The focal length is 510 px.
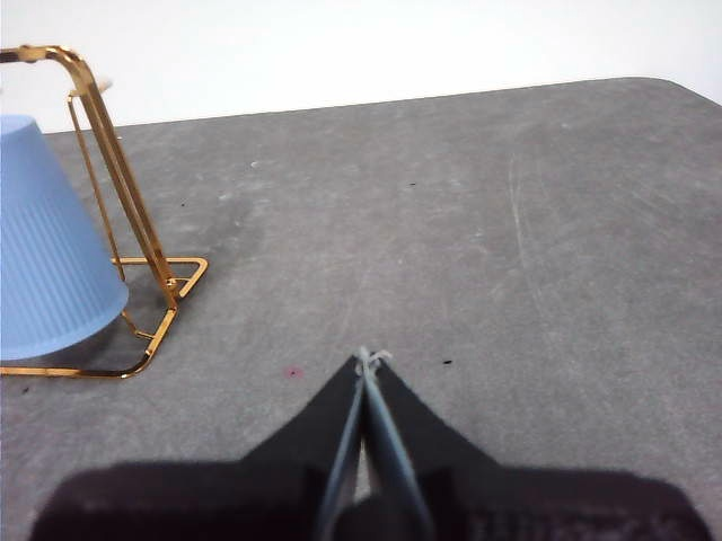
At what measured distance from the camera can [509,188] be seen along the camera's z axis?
465mm

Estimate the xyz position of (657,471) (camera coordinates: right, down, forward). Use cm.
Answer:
(12.8, 9.1, 22.8)

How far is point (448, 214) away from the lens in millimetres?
437

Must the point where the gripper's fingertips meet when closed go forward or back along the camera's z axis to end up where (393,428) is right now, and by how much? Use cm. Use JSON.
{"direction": "back", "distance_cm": 3.3}

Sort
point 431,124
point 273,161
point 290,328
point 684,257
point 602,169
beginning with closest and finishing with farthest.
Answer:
point 290,328
point 684,257
point 602,169
point 273,161
point 431,124

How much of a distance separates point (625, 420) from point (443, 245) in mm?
187

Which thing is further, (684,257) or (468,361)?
(684,257)

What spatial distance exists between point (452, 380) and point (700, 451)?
0.386ft

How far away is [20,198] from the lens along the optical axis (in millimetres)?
242

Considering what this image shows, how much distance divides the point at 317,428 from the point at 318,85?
687 millimetres

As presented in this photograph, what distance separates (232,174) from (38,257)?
0.316 m

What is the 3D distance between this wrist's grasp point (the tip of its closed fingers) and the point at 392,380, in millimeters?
13

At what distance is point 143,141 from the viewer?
0.664 metres

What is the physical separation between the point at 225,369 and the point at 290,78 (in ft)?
1.697

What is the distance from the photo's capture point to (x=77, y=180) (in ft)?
1.874

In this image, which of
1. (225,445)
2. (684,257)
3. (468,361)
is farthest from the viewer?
(684,257)

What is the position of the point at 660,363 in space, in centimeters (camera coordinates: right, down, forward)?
(15.8, 5.2, 27.9)

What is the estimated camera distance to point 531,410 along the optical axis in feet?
0.853

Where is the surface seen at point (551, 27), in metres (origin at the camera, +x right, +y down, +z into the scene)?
(0.236, -0.315, 0.667)

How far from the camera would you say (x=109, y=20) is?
659mm

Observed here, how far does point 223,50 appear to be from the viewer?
2.241ft

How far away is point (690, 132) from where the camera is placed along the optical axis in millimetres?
534

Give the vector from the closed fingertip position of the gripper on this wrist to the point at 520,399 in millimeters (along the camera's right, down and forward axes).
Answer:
(78, 39, 143)

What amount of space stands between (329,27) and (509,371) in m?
0.553

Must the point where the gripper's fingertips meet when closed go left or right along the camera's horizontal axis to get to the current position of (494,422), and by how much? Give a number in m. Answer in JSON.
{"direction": "right", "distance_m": 0.062}

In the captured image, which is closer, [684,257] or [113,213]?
[684,257]

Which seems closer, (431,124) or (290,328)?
(290,328)
